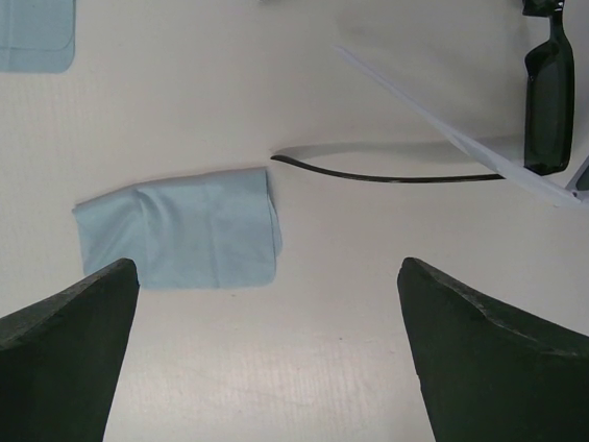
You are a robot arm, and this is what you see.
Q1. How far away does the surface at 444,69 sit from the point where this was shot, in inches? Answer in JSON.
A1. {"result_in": 10}

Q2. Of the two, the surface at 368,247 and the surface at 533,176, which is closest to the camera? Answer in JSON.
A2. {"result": "surface at 533,176"}

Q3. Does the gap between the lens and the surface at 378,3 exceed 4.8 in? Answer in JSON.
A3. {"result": true}

